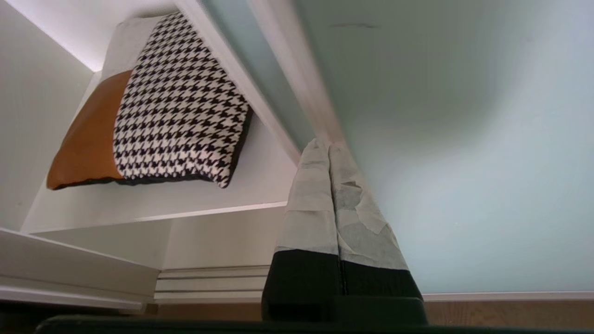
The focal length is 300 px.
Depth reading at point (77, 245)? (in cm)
about 77.6 centimetres

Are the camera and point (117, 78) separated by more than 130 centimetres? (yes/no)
no

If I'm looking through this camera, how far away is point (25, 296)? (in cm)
about 71.6 centimetres

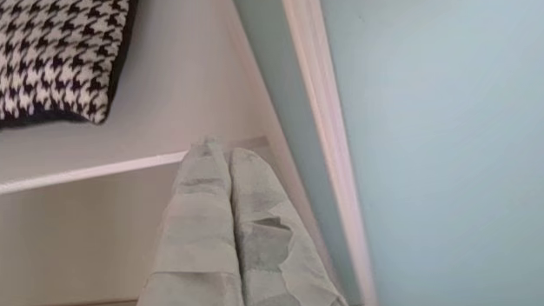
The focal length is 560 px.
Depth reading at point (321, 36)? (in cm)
about 29.8 centimetres

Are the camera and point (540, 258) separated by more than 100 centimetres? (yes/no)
no

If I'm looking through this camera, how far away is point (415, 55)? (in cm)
about 32.0 centimetres

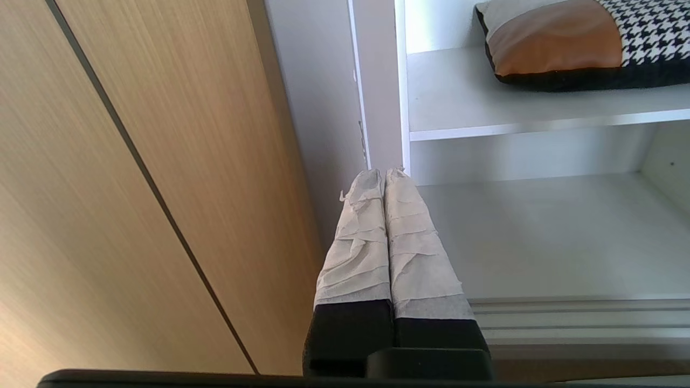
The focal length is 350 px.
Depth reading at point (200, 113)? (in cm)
about 34.9 centimetres

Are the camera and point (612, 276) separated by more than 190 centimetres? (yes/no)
no

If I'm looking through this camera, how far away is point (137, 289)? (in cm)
about 51.0 centimetres

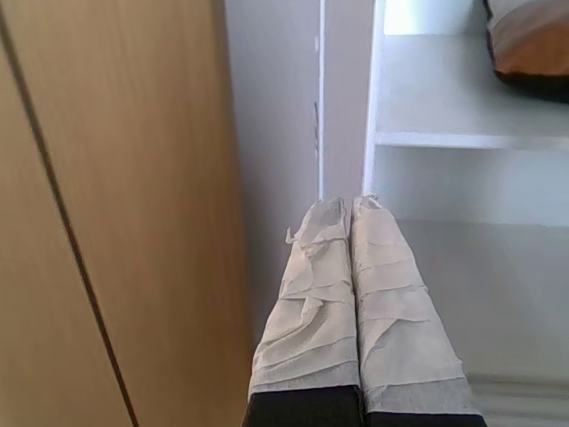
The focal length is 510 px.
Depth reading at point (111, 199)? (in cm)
about 47.2 centimetres

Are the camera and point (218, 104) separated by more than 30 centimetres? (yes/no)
yes

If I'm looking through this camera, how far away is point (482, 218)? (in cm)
about 127.8 centimetres

